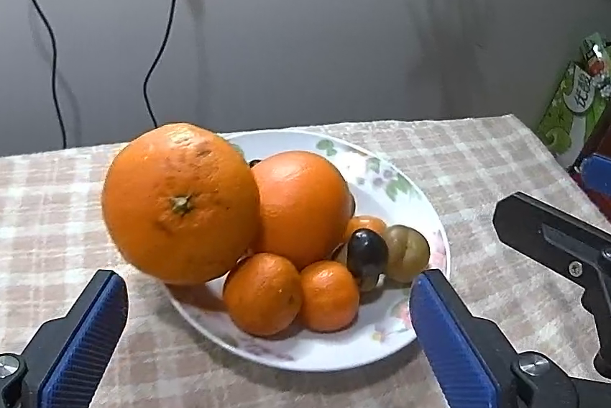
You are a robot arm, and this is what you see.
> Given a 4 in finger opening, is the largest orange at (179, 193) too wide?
No
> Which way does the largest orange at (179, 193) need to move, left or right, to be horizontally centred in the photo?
Right
